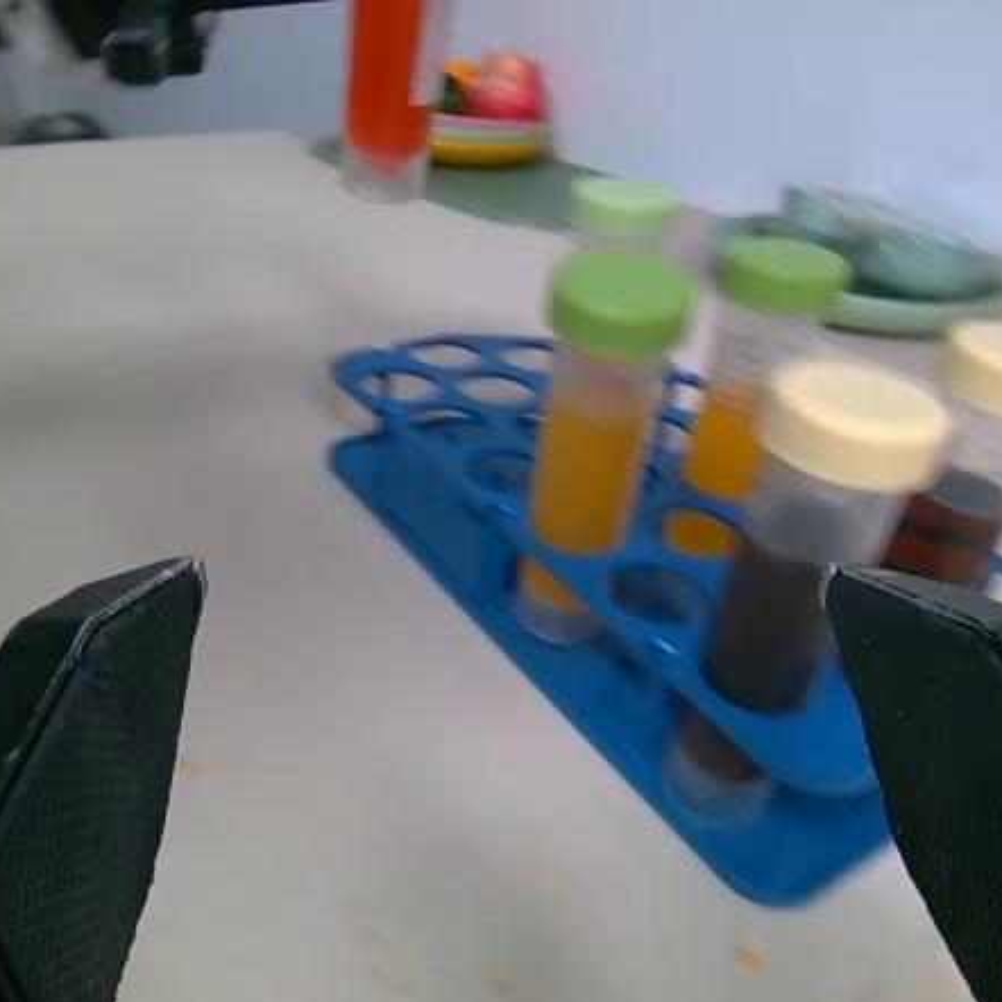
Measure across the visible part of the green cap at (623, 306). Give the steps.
Actual size: about 3.4 cm
Opposite edges: (552, 306), (694, 306)
Size in the image = 694 - 552 = 142 px
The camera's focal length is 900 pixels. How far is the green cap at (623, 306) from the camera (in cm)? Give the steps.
Depth = focal length * actual size / size in the image = 900 * 3.4 / 142 = 21.5 cm
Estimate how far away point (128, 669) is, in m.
0.078
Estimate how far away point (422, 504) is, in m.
0.321
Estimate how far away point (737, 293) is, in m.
0.248
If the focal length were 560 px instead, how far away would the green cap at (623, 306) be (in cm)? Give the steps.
Depth = focal length * actual size / size in the image = 560 * 3.4 / 142 = 13.4 cm
